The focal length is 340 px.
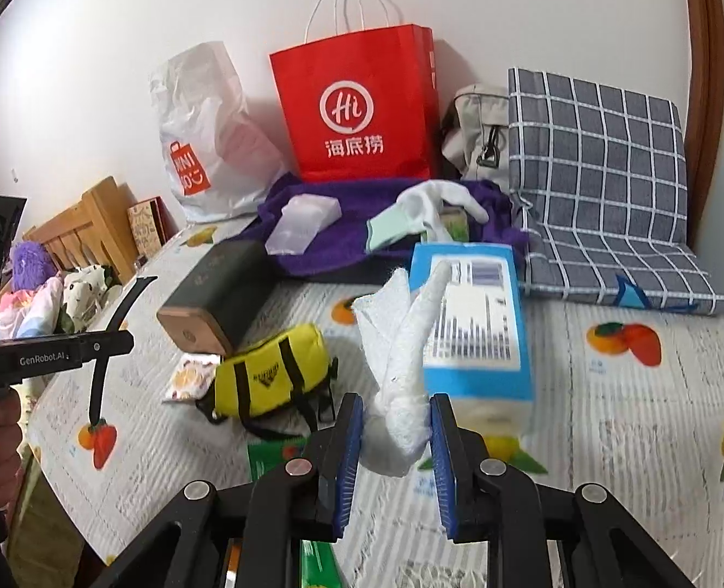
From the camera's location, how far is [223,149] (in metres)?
0.47

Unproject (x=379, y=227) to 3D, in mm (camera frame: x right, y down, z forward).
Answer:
(20, -82, 412)

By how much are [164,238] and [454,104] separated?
0.87 metres

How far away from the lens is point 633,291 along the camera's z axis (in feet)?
0.82

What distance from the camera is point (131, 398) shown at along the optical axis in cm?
29.6

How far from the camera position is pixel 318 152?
1.699 feet

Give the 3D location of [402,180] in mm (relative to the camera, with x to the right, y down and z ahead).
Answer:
(58, -172, 485)

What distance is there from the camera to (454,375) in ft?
0.63

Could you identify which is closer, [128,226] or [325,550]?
[325,550]

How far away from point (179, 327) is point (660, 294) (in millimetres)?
489

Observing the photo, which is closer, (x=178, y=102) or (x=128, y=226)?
(x=178, y=102)

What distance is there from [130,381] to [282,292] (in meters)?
0.22

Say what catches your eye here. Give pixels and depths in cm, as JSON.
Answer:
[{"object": "bunched white tissue", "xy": [402, 362], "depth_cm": 11.5}, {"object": "blue tissue pack", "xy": [470, 322], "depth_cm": 21.9}]

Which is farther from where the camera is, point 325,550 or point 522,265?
point 522,265

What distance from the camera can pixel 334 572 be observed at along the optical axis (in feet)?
0.51

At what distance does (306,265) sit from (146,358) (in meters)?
0.23

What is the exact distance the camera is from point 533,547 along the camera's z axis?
42mm

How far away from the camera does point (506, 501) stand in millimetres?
56
